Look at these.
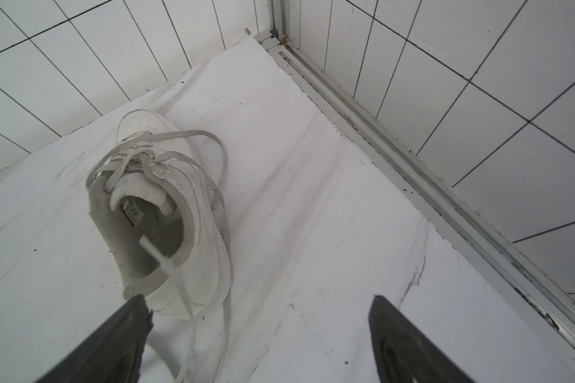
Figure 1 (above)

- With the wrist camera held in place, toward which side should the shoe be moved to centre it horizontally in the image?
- right
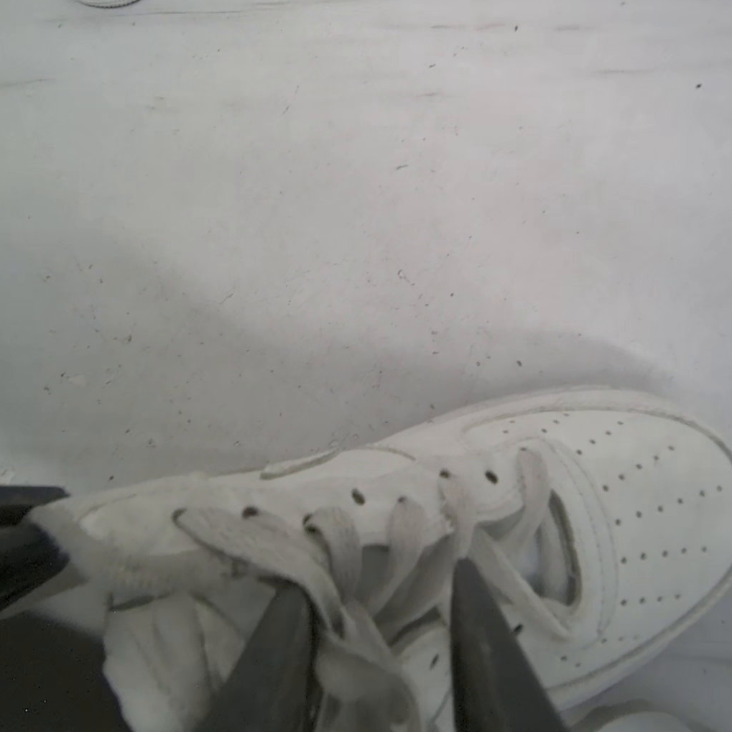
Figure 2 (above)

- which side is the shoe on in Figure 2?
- right
